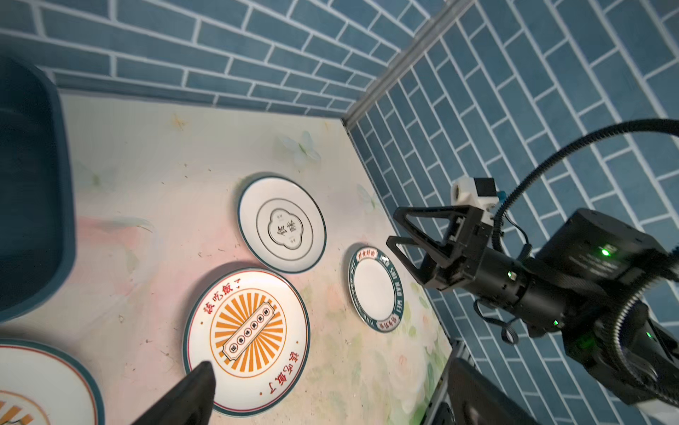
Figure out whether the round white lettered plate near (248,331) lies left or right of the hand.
left
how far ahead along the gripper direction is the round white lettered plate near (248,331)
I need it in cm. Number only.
19.2
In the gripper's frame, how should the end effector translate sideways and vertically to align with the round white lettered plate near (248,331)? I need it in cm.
left by 11.6, down by 19.0
